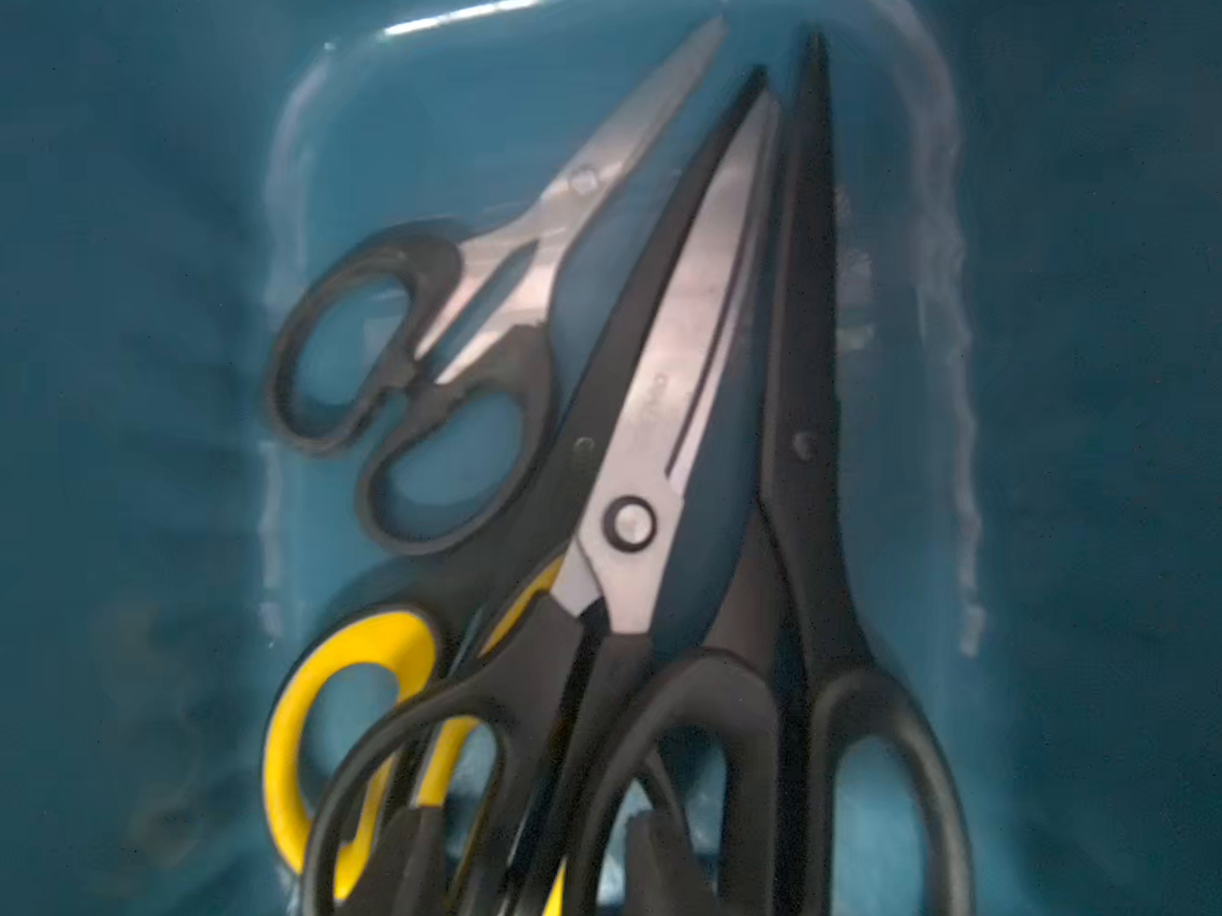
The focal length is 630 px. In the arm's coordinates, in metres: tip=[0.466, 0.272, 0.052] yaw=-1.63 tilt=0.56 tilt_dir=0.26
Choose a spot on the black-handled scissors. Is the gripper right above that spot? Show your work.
Black-handled scissors: pixel (550, 687)
Where the gripper would land: (553, 795)
Error right in the image ≈ -0.001 m
Error up in the image ≈ 0.018 m
Image right, in the arm's axes = (cos(yaw), sin(yaw)) = (cos(-1.63), sin(-1.63)) = (-0.059, -0.998)
Image up, in the arm's axes = (-sin(yaw), cos(yaw)) = (0.998, -0.059)
Move = error right × image right + error up × image up = -0.001 × (-0.059, -0.998) + 0.018 × (0.998, -0.059) = (0.018, 0.000) m
Goal = tip + move = (0.466, 0.272) + (0.018, 0.000) = (0.484, 0.272) m
Length of the move = √(0.018² + 0.000²) = 0.018 m
Lined up (within 0.02 m)? 0.018 < 0.02, so yes
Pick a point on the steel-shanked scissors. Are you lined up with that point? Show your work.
Steel-shanked scissors: pixel (445, 272)
Where the gripper would land: (553, 795)
Error right in the image ≈ -0.023 m
Error up in the image ≈ 0.095 m
Image right, in the arm's axes = (cos(yaw), sin(yaw)) = (cos(-1.63), sin(-1.63)) = (-0.059, -0.998)
Image up, in the arm's axes = (-sin(yaw), cos(yaw)) = (0.998, -0.059)
Move = error right × image right + error up × image up = -0.023 × (-0.059, -0.998) + 0.095 × (0.998, -0.059) = (0.096, 0.017) m
Goal = tip + move = (0.466, 0.272) + (0.096, 0.017) = (0.562, 0.289) m
Length of the move = √(0.096² + 0.017²) = 0.097 m
Lined up (within 0.02 m)? 0.097 ≥ 0.02, so no
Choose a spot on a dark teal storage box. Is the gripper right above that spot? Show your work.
Dark teal storage box: pixel (190, 194)
Where the gripper would land: (553, 795)
Error right in the image ≈ -0.075 m
Error up in the image ≈ 0.110 m
Image right, in the arm's axes = (cos(yaw), sin(yaw)) = (cos(-1.63), sin(-1.63)) = (-0.059, -0.998)
Image up, in the arm's axes = (-sin(yaw), cos(yaw)) = (0.998, -0.059)
Move = error right × image right + error up × image up = -0.075 × (-0.059, -0.998) + 0.110 × (0.998, -0.059) = (0.114, 0.068) m
Goal = tip + move = (0.466, 0.272) + (0.114, 0.068) = (0.580, 0.340) m
Length of the move = √(0.114² + 0.068²) = 0.133 m
Lined up (within 0.02 m)? 0.133 ≥ 0.02, so no
